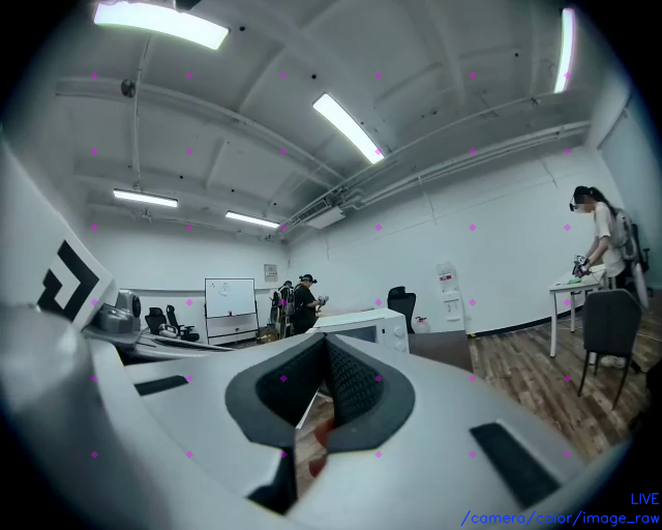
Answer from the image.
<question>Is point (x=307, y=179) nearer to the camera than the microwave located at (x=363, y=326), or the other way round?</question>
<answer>microwave located at (x=363, y=326)</answer>
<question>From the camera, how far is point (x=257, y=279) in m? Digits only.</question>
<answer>4.30</answer>
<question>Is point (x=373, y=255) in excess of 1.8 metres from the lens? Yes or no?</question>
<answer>Yes</answer>
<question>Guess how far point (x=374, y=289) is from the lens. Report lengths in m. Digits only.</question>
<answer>3.15</answer>
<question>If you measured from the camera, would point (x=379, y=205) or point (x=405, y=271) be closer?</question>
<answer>point (x=405, y=271)</answer>
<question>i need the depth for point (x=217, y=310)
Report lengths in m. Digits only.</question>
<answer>3.05</answer>
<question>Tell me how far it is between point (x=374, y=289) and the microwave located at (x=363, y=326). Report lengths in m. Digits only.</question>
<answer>2.57</answer>
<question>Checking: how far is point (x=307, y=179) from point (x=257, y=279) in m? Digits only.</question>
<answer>3.07</answer>
